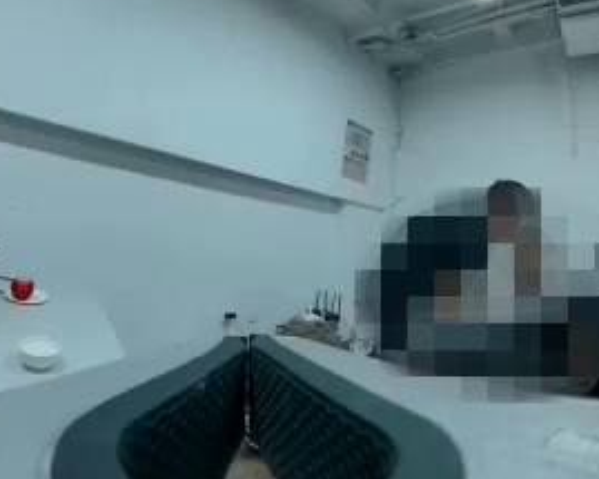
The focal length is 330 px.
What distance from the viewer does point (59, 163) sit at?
157.0cm

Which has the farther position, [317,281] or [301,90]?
[317,281]

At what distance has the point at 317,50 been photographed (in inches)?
105.18

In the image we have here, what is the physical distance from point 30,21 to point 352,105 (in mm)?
2722

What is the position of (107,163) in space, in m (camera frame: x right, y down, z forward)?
(-1.135, -0.424, 1.767)

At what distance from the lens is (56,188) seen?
1.587 metres

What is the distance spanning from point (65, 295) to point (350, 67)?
3023 millimetres

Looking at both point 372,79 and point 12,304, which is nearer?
point 12,304

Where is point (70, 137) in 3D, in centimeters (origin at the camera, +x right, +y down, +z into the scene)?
(-129.8, -54.6, 158.4)

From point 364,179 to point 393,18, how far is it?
1.570 m

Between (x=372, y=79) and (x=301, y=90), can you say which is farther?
(x=372, y=79)

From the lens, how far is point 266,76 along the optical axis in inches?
91.59

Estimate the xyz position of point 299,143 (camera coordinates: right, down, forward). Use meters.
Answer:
(0.009, -0.769, 2.647)

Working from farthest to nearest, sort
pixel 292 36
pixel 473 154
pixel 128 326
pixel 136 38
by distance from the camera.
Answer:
pixel 473 154 → pixel 292 36 → pixel 128 326 → pixel 136 38

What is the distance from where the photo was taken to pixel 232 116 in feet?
7.122

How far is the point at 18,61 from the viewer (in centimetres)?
119.8

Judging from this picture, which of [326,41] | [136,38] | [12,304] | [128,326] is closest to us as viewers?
[12,304]

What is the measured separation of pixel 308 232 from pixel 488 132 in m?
1.997

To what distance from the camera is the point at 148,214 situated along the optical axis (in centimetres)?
200.5

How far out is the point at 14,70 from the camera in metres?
1.196

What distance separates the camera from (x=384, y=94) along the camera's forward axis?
3.450 m

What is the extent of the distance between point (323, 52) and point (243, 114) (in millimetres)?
1132

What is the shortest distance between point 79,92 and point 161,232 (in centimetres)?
101.2
